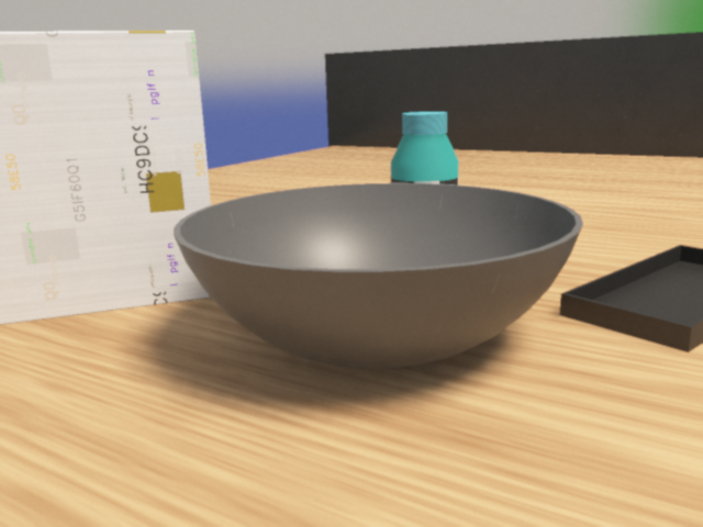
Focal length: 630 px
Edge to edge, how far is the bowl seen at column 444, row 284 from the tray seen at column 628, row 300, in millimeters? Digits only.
27
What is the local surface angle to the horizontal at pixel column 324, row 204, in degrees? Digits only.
72
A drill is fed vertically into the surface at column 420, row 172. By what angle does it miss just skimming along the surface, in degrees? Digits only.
0
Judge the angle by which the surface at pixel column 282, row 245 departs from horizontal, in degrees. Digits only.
54
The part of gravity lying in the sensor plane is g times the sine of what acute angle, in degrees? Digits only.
74
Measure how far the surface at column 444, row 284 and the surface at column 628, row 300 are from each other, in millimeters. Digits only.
185
